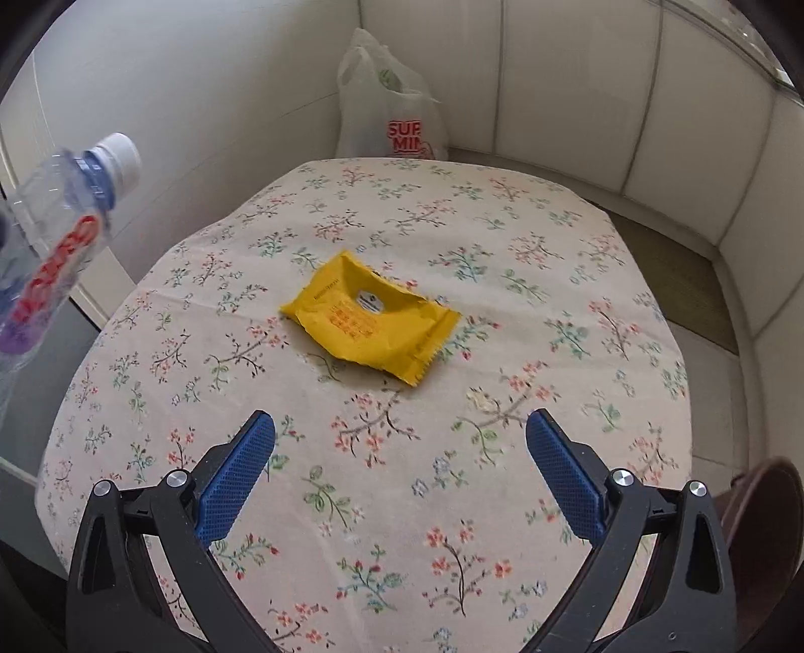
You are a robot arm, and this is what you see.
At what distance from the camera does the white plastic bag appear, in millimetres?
623
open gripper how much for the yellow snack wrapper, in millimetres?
68
